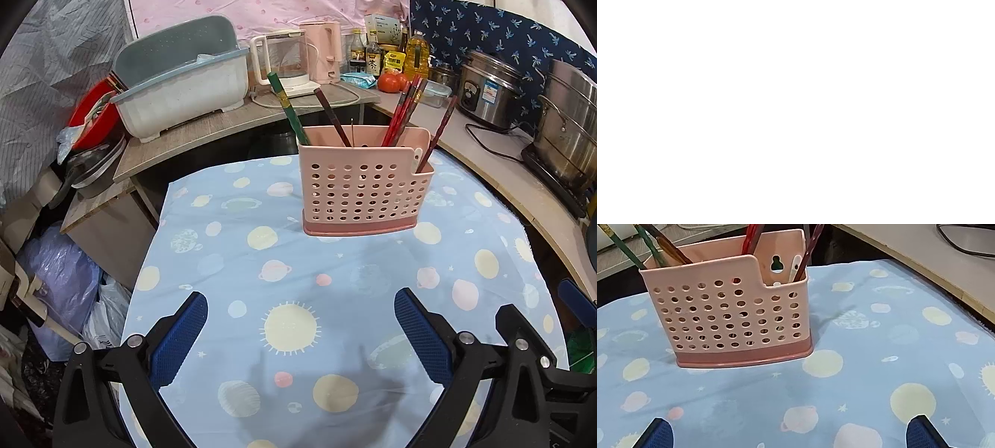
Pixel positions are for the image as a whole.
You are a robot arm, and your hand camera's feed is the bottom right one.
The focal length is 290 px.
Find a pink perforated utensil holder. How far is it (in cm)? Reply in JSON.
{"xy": [732, 311], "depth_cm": 31.6}
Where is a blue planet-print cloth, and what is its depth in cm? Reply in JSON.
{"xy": [848, 447], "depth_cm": 26.5}
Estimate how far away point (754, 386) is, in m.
0.336
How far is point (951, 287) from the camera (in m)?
0.410
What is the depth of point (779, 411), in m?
0.306
